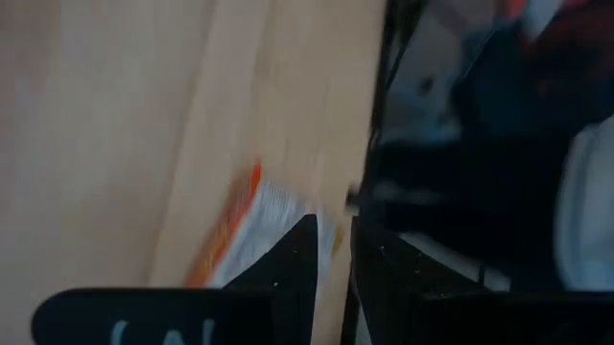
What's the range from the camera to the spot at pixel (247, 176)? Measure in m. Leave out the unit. 0.289
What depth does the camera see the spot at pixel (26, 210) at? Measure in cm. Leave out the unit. 20.2
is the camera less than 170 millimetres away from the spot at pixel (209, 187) No.
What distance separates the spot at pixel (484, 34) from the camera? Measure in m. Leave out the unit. 1.168
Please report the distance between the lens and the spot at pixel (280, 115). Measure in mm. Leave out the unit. 311
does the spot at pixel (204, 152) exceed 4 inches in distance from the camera Yes.
